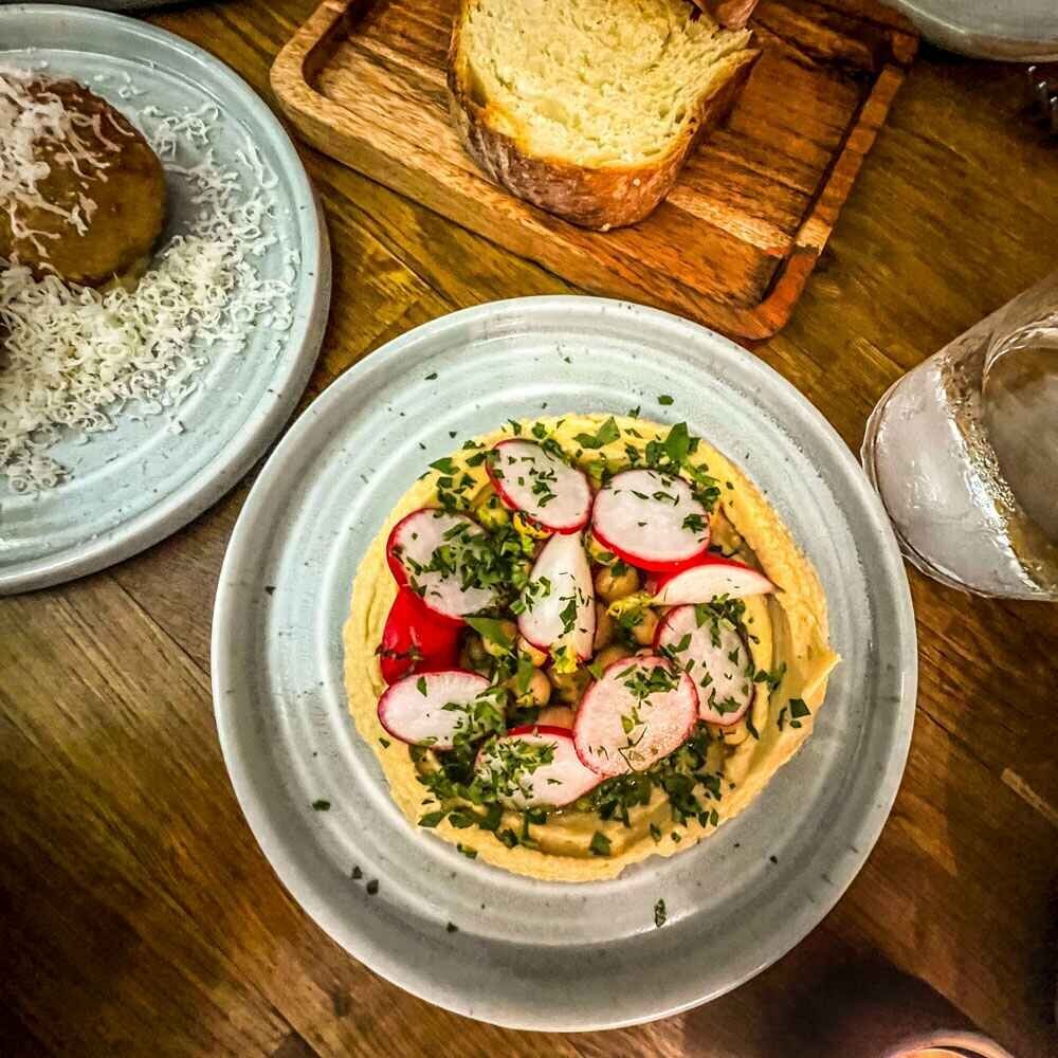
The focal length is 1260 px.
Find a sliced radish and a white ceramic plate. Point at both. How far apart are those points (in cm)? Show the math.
Sliced radish: at (561, 598), depth ≈ 37.5 cm
White ceramic plate: at (424, 874), depth ≈ 38.1 cm
Difference across the image ≈ 9.4 cm
Depth difference = 38.1 - 37.5 = 0.6 cm
Straight-line distance = sqrt(difference across the image^2 + depth difference^2) = sqrt(9.4^2 + 0.6^2) = 9.4 cm
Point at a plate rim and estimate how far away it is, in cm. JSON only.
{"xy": [226, 675], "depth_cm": 38.2}
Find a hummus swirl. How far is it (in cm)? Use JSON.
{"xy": [728, 749], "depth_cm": 38.9}
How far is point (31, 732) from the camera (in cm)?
40.3
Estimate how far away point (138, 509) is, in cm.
39.7
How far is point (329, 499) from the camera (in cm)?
40.4
